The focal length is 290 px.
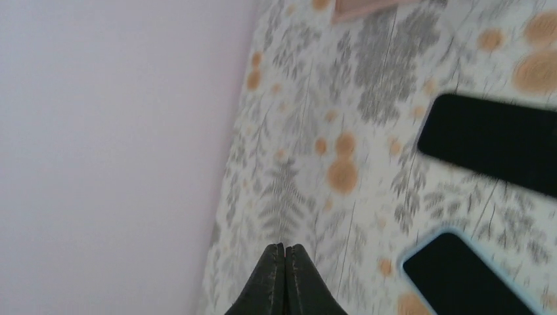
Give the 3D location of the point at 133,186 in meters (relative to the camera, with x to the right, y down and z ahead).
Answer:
(-0.236, 0.047, 0.458)

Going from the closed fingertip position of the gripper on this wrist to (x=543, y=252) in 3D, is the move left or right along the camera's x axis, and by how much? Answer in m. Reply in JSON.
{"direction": "right", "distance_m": 0.217}

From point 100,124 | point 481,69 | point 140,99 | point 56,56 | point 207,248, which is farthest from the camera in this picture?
point 207,248

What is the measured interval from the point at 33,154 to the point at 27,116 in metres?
0.05

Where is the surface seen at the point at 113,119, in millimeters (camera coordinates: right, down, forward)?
(-248, -55, 421)

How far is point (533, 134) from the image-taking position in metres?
0.25

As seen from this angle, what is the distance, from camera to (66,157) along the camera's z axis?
390mm

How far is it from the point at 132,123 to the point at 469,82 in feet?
1.47

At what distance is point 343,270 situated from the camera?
1.172ft

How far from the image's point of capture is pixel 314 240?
39.2 centimetres

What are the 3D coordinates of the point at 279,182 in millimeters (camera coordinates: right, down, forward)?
(0, 41, 454)

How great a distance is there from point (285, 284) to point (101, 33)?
1.484 feet

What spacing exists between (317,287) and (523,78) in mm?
305

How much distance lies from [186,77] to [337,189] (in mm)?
316

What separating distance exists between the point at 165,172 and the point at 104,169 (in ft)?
0.31

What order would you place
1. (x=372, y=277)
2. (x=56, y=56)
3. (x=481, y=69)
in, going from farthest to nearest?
(x=56, y=56), (x=372, y=277), (x=481, y=69)

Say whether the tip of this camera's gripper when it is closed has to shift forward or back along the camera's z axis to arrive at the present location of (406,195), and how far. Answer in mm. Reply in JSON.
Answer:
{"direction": "forward", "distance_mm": 220}

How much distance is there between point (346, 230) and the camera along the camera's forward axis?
0.36 meters

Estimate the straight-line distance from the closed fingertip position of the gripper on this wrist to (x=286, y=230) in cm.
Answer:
34.5

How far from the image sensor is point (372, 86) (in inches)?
14.25

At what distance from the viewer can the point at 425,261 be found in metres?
0.28

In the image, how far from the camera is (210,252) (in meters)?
0.56

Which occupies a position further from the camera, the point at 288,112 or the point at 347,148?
the point at 288,112

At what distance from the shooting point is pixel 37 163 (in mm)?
369

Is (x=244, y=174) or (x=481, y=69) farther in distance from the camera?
(x=244, y=174)

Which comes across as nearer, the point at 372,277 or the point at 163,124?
the point at 372,277

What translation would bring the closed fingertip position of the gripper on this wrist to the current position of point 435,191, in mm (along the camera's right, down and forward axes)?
(161, 2, 200)
